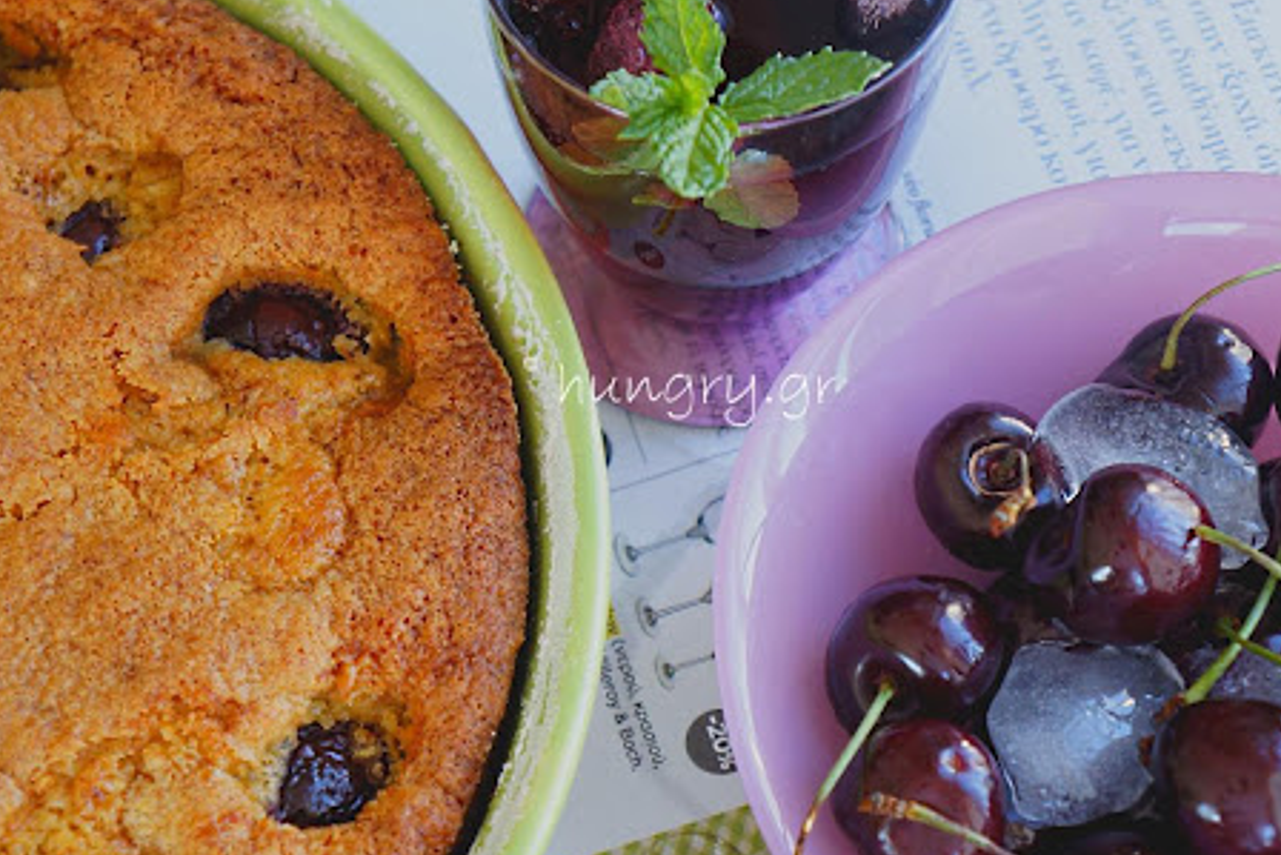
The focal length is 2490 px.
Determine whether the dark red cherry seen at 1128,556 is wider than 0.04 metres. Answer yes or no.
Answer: No
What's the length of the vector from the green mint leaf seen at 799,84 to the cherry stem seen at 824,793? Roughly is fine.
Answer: 0.09 metres
